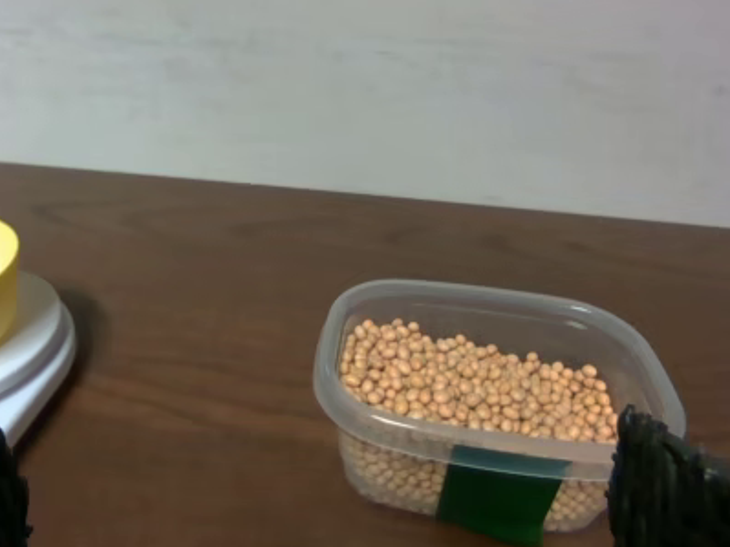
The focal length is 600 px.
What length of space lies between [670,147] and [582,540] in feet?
1.390

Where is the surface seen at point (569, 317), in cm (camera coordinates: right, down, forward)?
(10.8, 2.3, 33.1)

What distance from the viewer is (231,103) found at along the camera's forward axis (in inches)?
22.83

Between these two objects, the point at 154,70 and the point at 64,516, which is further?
the point at 154,70

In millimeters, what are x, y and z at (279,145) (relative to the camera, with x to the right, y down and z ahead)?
(-89, -130, 599)

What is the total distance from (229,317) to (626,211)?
1.367ft

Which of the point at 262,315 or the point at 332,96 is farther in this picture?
the point at 332,96

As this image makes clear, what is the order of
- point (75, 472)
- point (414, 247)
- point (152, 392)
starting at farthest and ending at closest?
point (414, 247), point (152, 392), point (75, 472)

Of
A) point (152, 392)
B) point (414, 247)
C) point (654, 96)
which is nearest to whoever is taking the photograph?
point (152, 392)

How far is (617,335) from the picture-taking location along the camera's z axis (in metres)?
0.316

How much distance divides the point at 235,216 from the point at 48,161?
0.792ft

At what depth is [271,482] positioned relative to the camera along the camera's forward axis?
0.977 ft

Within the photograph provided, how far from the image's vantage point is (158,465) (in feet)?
0.982

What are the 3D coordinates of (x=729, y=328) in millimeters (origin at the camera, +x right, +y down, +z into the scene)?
(263, 40, 458)

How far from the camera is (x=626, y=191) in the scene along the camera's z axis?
0.607 m

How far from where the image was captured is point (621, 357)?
1.022 ft

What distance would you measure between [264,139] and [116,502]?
40.5 cm

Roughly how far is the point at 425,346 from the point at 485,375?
3.4cm

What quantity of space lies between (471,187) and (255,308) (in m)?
0.284

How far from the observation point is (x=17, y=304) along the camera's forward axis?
0.317 metres

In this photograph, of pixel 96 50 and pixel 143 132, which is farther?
pixel 143 132

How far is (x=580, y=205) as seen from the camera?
0.616 meters

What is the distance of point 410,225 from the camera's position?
1.855 feet
